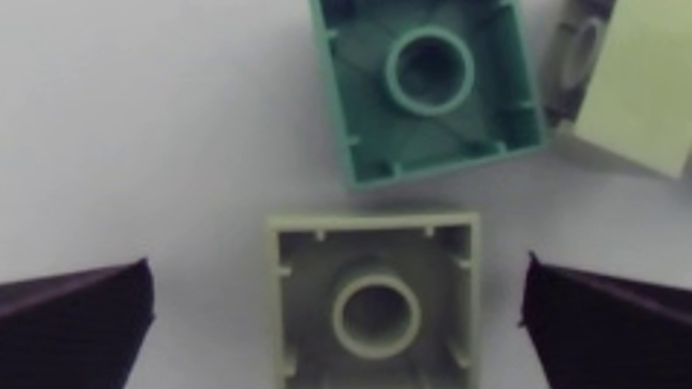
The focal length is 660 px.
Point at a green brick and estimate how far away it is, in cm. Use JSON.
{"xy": [431, 71], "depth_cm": 10.2}
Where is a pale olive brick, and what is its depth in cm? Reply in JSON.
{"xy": [376, 309], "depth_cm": 10.1}
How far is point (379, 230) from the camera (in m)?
0.10
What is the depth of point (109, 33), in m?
0.12
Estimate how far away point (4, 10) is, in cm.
11.9
